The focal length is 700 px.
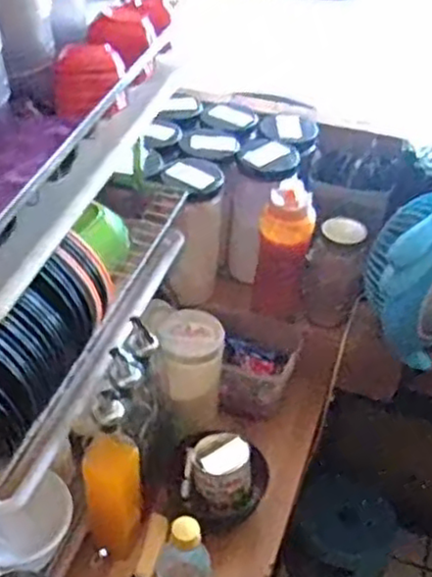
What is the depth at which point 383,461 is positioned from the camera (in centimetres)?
172.4

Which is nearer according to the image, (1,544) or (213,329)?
(1,544)

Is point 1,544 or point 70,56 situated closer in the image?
point 70,56

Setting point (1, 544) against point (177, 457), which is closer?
point (1, 544)

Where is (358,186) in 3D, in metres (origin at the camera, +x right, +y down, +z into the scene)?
(0.214, -0.148, 1.123)

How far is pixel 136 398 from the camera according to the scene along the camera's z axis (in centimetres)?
80.6

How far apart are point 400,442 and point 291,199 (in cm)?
93.8

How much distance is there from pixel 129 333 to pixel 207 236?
10.87 inches

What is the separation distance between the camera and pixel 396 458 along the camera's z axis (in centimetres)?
169.7

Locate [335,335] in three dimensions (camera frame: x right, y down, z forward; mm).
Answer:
(179, 75, 1070)

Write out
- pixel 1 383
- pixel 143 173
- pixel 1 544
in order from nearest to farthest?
pixel 1 383
pixel 1 544
pixel 143 173

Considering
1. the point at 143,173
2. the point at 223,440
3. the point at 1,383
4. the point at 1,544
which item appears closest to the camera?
the point at 1,383

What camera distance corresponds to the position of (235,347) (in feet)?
3.561

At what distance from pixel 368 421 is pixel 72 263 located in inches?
46.40

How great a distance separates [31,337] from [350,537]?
1134 mm

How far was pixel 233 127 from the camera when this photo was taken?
43.87 inches

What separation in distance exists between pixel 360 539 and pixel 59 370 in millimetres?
1099

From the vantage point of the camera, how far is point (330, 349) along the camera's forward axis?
3.518ft

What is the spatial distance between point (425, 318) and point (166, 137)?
45.7 centimetres

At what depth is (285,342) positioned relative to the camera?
1078mm

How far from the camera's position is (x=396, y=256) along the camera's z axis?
0.915 metres

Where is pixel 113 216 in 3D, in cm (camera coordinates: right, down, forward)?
(-13.5, -8.9, 92.0)

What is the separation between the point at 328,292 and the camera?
1054mm
